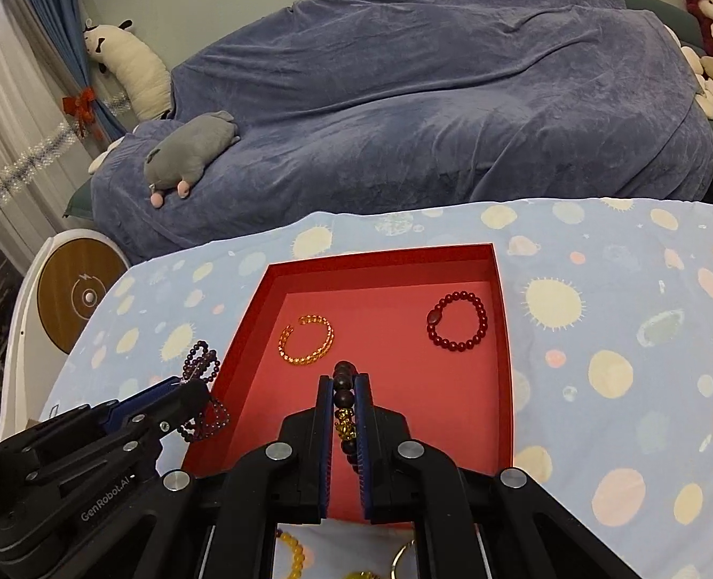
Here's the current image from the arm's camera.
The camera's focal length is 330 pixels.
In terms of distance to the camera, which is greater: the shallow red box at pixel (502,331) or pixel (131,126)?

Pixel (131,126).

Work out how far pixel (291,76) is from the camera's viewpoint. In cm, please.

106.7 cm.

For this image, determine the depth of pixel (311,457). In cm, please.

7.3 cm.

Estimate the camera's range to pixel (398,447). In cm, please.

7.3 cm.

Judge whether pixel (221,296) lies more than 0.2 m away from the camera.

Yes.

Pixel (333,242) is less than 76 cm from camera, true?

Yes.

